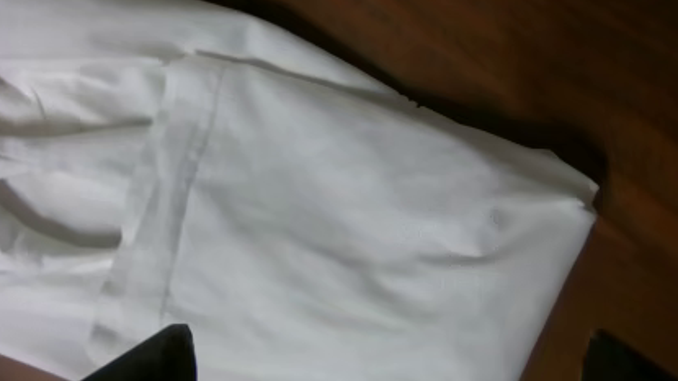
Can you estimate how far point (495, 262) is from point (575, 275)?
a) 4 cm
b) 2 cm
a
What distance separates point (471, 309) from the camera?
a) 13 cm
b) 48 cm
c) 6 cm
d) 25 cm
d
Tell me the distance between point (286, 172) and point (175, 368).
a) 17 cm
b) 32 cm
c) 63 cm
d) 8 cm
a
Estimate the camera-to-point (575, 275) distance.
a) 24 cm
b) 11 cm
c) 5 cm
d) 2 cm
a
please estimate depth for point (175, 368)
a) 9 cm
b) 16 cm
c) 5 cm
a
